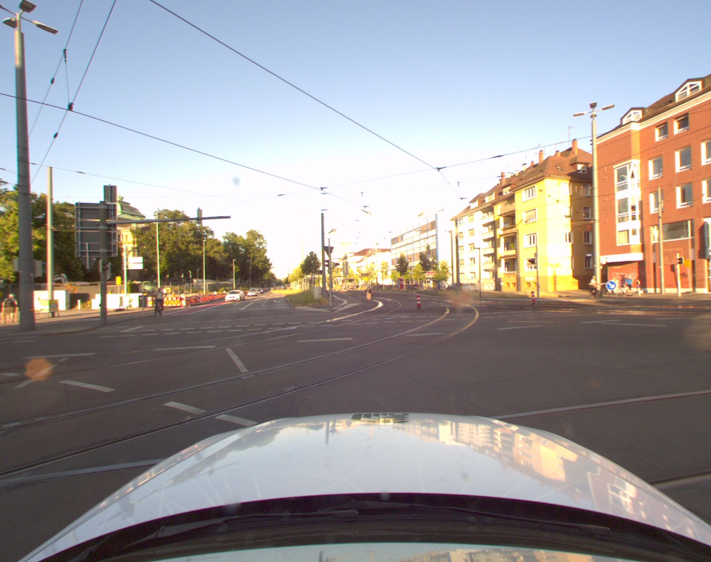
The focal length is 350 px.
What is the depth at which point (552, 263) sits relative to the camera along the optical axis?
44.0 meters

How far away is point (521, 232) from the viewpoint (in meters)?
48.9

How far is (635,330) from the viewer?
8.70 m

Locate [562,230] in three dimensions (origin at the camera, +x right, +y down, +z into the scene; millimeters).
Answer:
(27182, -6494, 44391)

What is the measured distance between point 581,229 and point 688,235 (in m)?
15.7

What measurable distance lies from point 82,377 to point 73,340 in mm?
6953

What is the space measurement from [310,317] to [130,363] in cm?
989

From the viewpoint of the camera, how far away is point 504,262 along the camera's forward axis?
53.5 meters

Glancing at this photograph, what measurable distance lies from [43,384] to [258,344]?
167 inches

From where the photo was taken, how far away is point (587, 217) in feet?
148

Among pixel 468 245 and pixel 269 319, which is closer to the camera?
pixel 269 319

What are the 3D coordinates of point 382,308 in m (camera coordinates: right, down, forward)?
(1.68, 1.61, 20.68)

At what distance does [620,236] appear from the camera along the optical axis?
115 feet

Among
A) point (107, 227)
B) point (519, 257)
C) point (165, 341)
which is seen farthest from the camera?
point (519, 257)

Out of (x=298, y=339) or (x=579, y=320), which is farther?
(x=579, y=320)

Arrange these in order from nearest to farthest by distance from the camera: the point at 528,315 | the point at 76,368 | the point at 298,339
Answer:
the point at 76,368 < the point at 298,339 < the point at 528,315

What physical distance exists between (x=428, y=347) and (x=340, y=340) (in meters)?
2.50

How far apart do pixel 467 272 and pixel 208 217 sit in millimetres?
57991

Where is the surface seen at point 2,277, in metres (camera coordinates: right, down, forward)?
(-52.94, -0.55, 56.05)

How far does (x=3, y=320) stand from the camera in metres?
26.2

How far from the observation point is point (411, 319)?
14.3 meters

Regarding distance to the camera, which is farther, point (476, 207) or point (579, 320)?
point (476, 207)

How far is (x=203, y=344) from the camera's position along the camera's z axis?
9992 mm
